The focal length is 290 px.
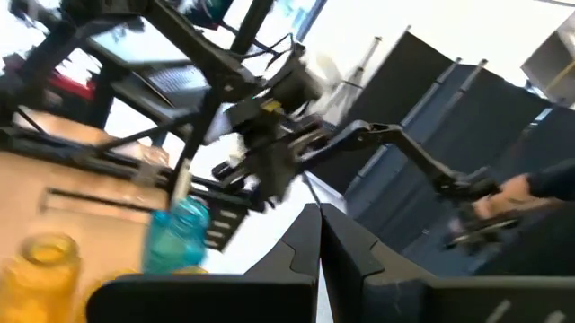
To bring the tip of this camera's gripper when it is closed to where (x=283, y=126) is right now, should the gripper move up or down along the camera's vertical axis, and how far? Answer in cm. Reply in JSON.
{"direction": "up", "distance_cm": 7.2}

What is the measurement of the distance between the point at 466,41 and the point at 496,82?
3.686ft

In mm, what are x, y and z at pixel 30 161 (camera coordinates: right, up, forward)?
(-542, 8, 601)

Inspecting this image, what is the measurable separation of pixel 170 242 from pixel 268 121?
7.78 inches

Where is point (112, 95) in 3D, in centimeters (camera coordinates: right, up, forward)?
(-56.7, 22.1, 92.1)

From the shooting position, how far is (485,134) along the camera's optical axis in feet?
6.798

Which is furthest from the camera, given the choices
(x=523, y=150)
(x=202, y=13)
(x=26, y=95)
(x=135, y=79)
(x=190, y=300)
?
(x=523, y=150)

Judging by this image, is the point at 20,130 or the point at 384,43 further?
the point at 384,43

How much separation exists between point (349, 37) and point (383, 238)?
2.207 m

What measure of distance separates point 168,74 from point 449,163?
2.070 metres

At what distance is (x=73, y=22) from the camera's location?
0.482 m

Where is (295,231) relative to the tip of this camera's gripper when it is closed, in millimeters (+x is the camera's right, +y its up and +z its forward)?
(-9, 1, -30)

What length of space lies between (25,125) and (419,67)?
2.812 metres

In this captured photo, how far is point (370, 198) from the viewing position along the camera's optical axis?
9.076 ft

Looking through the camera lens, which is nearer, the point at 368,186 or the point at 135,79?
the point at 135,79

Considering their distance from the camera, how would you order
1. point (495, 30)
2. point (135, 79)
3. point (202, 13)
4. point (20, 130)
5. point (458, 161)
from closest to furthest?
point (20, 130) → point (135, 79) → point (202, 13) → point (458, 161) → point (495, 30)

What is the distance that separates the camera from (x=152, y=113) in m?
0.895

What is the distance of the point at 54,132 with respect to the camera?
27.09 inches

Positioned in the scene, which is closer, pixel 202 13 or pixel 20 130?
pixel 20 130

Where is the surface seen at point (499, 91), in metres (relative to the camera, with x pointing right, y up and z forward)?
(1.484, 0.517, 2.043)

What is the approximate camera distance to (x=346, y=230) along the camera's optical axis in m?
0.081

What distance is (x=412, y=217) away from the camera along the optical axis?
241.2 cm

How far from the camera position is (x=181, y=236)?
343 mm

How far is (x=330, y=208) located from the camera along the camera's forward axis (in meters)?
0.099

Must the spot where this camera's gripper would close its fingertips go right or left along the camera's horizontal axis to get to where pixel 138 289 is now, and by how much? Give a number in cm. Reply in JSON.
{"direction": "left", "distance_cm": 2.8}

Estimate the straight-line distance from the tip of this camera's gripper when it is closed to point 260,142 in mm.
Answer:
306

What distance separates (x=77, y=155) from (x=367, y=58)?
10.531ft
